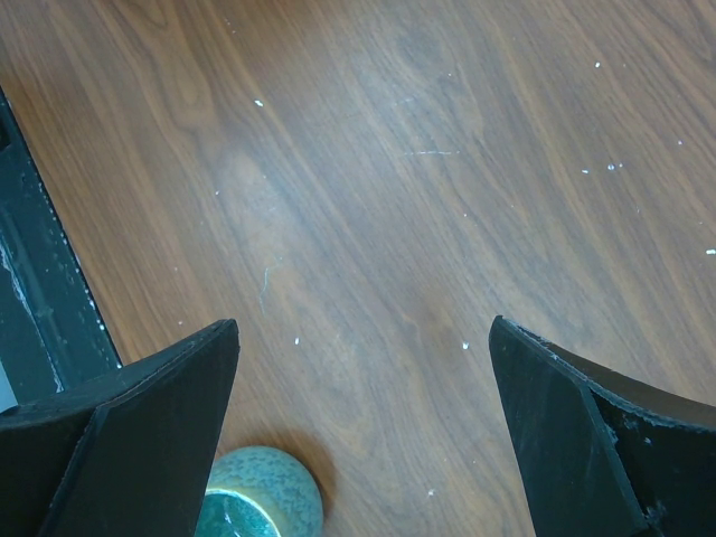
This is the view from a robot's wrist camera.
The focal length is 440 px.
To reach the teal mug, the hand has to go left.
